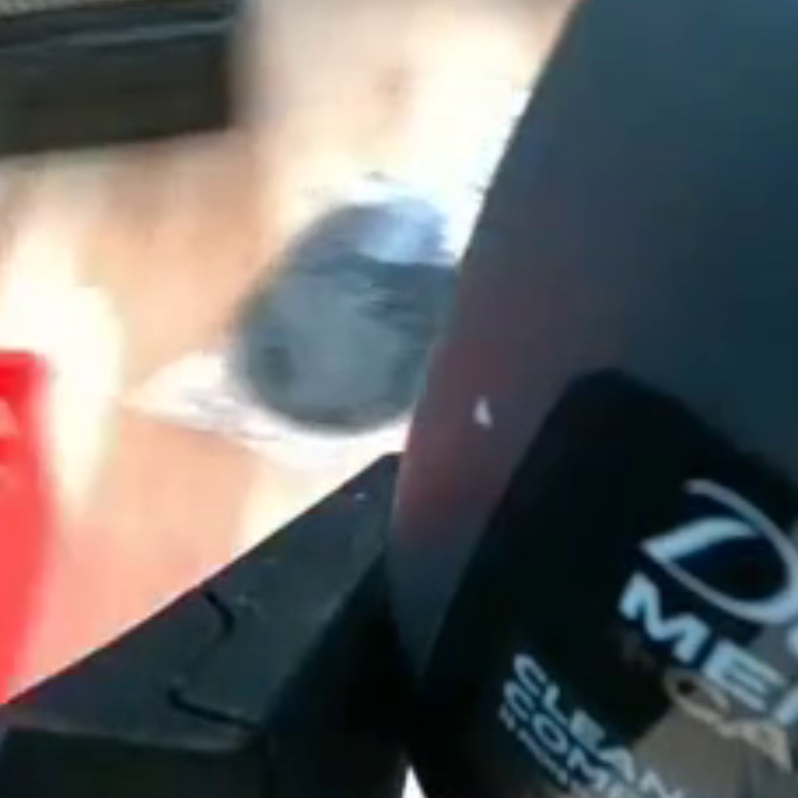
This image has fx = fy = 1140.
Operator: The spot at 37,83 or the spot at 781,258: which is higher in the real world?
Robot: spot at 781,258
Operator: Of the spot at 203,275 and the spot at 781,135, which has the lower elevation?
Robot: spot at 203,275
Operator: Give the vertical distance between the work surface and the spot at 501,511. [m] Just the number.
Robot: 0.219
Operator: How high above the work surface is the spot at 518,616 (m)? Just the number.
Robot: 0.214
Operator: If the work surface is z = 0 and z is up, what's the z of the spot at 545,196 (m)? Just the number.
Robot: 0.236
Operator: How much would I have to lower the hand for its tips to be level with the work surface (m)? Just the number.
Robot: 0.183
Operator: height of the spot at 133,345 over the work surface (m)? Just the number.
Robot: 0.000
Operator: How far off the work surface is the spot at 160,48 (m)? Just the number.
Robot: 0.046
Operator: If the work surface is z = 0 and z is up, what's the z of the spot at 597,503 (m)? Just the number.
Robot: 0.224
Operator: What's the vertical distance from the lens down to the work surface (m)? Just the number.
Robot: 0.277
